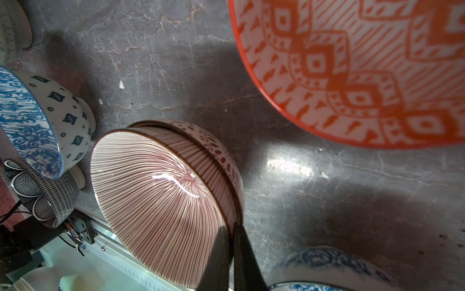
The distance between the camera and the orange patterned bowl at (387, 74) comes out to 8.4 centimetres.
